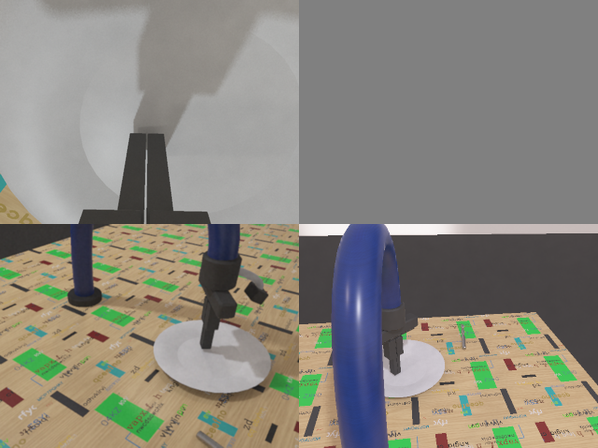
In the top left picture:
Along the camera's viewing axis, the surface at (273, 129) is 128 mm out.
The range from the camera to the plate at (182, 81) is 118 mm.
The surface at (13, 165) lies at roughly 130 mm from the camera.
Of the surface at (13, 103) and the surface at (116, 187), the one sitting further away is the surface at (116, 187).
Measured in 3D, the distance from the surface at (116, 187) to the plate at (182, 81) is 85 mm.
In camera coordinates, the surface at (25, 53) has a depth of 104 mm.
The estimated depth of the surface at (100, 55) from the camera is 112 mm.
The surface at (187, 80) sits 117 mm from the camera.
